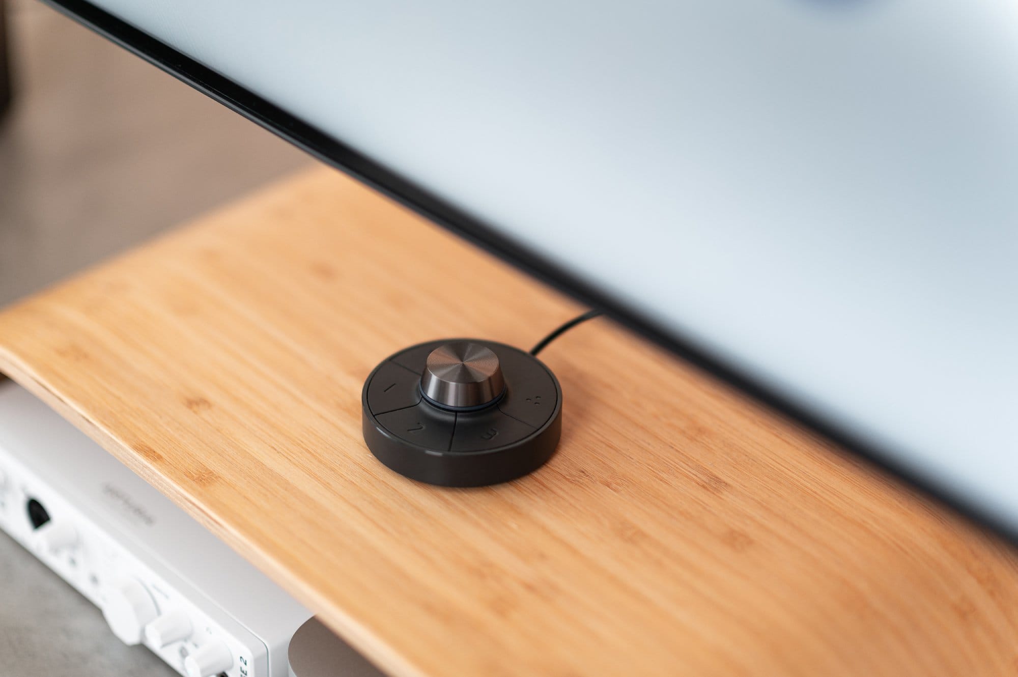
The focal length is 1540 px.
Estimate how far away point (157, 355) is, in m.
0.665
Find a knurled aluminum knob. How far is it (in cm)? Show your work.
Pixel: (462, 375)
Edge pixels: (420, 376), (501, 374)
Size in the image = sqrt((501 - 420)^2 + (376 - 374)^2) = 81 px
Actual size: about 3.2 cm
Distance from the camera = focal length * actual size / size in the image = 1540 * 3.2 / 81 = 60.8 cm
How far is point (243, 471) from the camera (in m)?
0.604
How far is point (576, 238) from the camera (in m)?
0.576
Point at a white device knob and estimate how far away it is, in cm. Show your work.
Pixel: (128, 610)
Edge pixels: (126, 578), (131, 645)
Size in the image = sqrt((131 - 126)^2 + (645 - 578)^2) = 67 px
Actual size: about 2.8 cm
Distance from the camera = focal length * actual size / size in the image = 1540 * 2.8 / 67 = 64.4 cm
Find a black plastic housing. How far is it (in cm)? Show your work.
Pixel: (463, 424)
Edge pixels: (363, 422), (561, 420)
Size in the image = sqrt((561 - 363)^2 + (422 - 420)^2) = 198 px
Actual size: about 7.7 cm
Distance from the camera = focal length * actual size / size in the image = 1540 * 7.7 / 198 = 59.9 cm
